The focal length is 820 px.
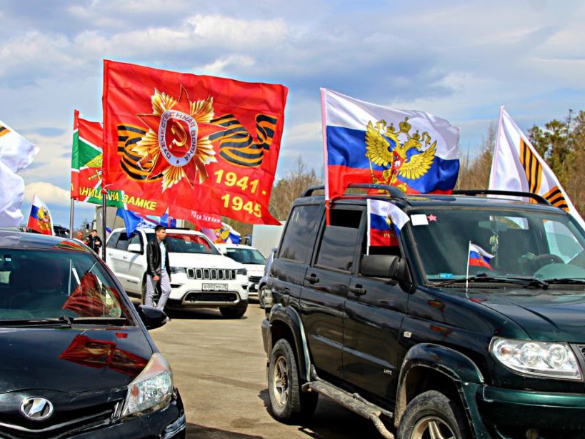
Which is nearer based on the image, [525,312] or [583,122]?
[525,312]

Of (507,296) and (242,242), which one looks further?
(242,242)

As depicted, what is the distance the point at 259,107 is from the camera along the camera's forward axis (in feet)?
24.4

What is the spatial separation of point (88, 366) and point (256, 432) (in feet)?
9.43

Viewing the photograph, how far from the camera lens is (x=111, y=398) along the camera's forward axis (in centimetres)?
430

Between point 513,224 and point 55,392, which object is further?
point 513,224

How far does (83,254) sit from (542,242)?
356cm

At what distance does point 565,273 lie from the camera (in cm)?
612

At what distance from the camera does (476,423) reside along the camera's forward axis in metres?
4.71

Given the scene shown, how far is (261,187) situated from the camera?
7.30 m

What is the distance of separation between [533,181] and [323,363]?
4.02 meters

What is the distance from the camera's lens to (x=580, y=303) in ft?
17.6

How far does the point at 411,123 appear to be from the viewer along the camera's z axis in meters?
8.73

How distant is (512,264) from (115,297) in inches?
114

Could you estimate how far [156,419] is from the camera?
4.42 metres

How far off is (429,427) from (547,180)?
508 cm

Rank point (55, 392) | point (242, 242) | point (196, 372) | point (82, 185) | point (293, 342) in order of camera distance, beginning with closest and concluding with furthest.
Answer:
point (55, 392) < point (293, 342) < point (196, 372) < point (82, 185) < point (242, 242)

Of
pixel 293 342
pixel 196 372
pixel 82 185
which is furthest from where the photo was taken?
pixel 82 185

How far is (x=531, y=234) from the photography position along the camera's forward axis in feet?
21.1

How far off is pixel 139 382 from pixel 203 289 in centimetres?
1358

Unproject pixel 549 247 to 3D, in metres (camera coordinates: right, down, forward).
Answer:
(1.99, 0.22, 6.42)

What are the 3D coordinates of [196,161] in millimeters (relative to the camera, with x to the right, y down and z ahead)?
(-866, -515, 7305)

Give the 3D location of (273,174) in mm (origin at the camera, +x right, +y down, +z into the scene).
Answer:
(-166, -393, 7218)
